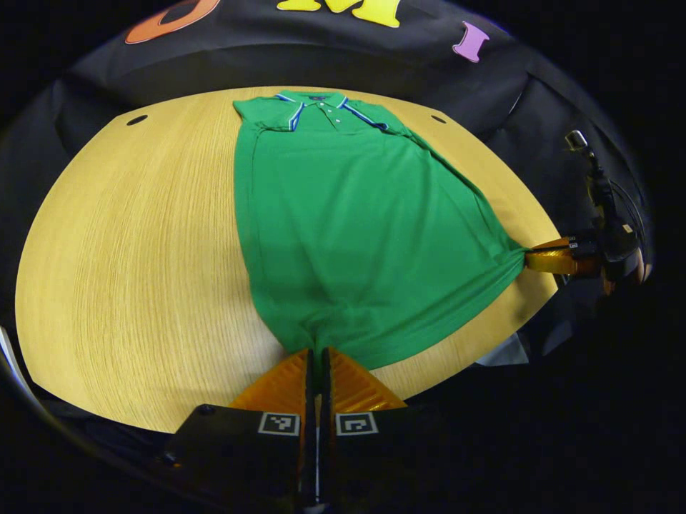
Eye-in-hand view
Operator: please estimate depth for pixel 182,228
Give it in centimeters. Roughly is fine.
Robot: 17 centimeters
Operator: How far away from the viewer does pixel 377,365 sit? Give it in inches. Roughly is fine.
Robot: 6 inches
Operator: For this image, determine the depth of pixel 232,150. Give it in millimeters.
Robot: 234 millimeters
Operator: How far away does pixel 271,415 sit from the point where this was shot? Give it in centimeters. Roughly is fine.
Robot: 6 centimeters
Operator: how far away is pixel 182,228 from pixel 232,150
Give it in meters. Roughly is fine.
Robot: 0.14 meters
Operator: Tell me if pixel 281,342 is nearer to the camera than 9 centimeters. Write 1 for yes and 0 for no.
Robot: 0
